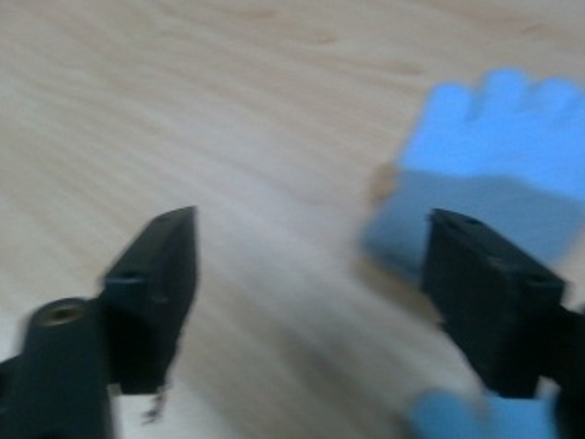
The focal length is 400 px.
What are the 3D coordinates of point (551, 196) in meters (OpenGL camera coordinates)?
(0.096, 0.009, -0.152)

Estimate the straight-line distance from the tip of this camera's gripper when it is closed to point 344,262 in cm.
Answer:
4.6

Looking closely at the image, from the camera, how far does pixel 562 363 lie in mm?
67

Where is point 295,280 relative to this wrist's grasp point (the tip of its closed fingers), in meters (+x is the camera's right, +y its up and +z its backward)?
(-0.002, -0.017, -0.038)

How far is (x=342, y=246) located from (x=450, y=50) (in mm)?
130

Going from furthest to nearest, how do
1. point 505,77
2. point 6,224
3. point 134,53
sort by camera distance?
point 134,53 → point 505,77 → point 6,224

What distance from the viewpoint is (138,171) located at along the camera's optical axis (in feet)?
0.582

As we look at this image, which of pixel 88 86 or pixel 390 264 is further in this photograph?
pixel 88 86

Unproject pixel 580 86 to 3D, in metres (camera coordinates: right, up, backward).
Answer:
(0.137, 0.063, -0.196)

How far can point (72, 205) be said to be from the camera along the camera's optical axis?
16.9cm

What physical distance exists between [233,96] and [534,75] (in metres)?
0.150

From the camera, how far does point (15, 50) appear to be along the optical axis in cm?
22.1

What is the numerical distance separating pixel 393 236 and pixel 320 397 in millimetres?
60

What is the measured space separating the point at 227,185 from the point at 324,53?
9.5cm

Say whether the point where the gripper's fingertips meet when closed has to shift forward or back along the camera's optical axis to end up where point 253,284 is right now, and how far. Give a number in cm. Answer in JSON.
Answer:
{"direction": "forward", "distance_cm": 3.8}

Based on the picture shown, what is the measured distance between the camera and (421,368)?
13.6cm

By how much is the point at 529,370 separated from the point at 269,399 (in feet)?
0.274

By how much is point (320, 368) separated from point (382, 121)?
0.115 m

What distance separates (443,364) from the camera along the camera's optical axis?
136 mm

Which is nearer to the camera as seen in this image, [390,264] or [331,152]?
[390,264]

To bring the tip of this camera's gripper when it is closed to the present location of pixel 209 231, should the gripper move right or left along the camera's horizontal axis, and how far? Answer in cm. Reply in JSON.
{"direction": "left", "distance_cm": 3.7}

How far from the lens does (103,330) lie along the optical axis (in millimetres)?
63

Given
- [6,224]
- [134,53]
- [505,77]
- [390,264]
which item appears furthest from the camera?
[134,53]

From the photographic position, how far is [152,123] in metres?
0.191

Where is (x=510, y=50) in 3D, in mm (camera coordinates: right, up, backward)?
(113, 88, -212)

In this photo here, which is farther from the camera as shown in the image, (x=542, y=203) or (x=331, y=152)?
(x=331, y=152)

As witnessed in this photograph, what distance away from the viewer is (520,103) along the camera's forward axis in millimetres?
182
